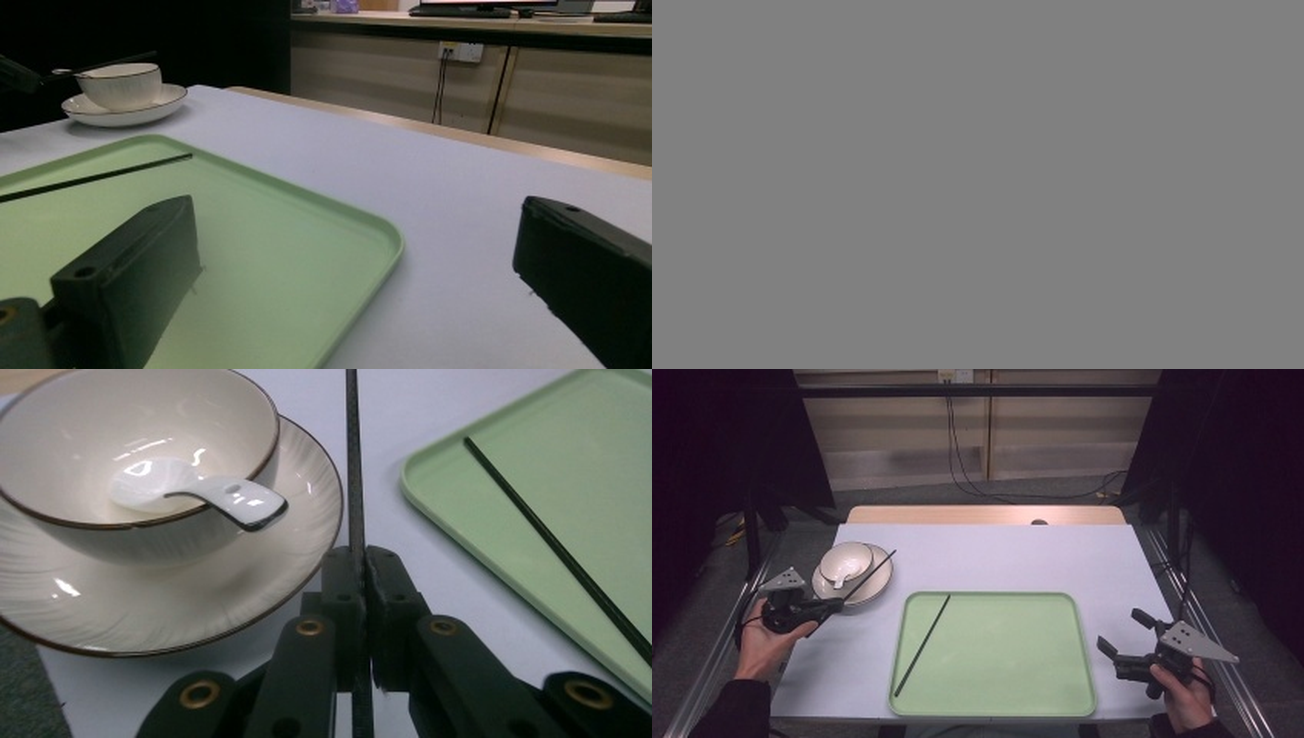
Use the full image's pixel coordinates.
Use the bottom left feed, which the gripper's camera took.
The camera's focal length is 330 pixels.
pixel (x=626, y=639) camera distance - 0.189 metres
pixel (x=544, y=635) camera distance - 0.187 metres
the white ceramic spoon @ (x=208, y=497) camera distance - 0.113 metres
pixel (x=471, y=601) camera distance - 0.194 metres
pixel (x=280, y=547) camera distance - 0.190 metres
